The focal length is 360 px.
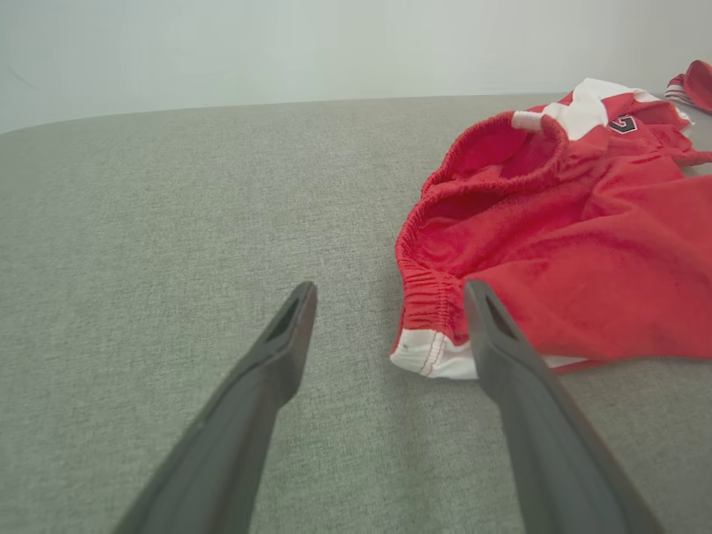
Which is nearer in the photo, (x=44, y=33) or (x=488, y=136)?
(x=488, y=136)

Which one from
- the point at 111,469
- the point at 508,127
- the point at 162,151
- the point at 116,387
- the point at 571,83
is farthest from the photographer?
the point at 571,83

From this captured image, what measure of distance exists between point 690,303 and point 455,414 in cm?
13.9

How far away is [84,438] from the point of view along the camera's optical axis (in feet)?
0.473

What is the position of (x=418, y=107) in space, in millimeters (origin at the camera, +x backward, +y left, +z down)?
(-389, -68, -172)

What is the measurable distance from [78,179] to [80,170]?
15mm

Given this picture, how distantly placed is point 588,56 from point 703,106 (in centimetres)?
26.1

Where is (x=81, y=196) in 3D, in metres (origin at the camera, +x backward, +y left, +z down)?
(-0.261, 0.189, -0.048)

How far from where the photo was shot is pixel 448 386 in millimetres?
157

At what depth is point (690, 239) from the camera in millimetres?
198

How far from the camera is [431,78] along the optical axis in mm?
599

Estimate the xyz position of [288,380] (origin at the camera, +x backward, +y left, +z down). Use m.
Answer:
(-0.086, 0.016, 0.027)

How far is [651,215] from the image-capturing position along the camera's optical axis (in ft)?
0.670

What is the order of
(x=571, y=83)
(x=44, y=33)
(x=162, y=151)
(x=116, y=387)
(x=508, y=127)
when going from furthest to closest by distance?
(x=571, y=83) > (x=44, y=33) > (x=162, y=151) > (x=508, y=127) > (x=116, y=387)

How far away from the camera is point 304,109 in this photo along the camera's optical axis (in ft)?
1.248

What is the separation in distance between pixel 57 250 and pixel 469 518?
0.257 meters

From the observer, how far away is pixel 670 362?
16.7cm

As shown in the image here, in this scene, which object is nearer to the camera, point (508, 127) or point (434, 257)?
point (434, 257)

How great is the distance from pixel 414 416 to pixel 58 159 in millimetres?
350

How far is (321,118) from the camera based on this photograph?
358mm

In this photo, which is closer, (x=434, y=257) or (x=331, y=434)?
(x=331, y=434)

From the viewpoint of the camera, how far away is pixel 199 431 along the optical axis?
65mm
